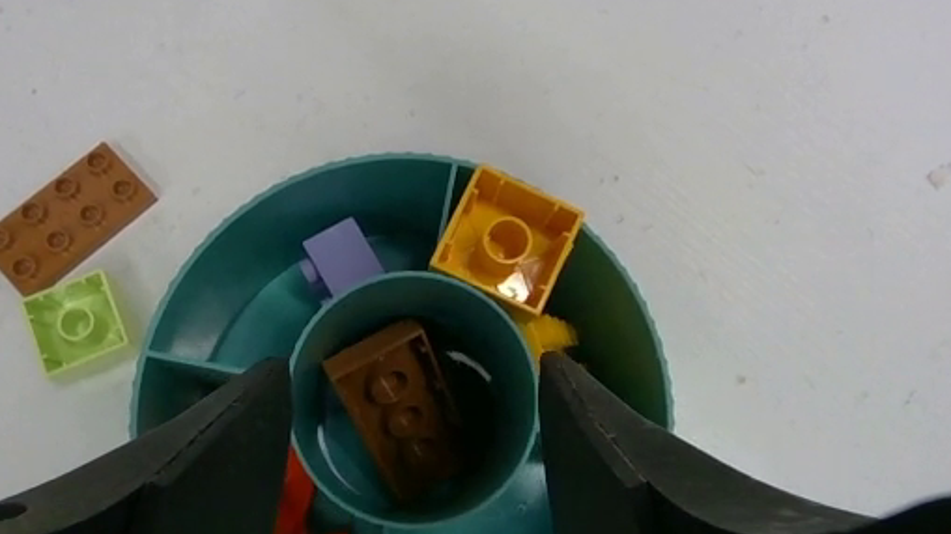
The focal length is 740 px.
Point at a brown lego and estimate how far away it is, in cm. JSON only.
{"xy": [83, 210], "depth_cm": 29.4}
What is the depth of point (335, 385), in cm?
21.9
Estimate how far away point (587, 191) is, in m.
0.327
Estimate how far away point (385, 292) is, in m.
0.195
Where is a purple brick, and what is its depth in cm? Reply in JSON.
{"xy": [339, 262], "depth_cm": 24.4}
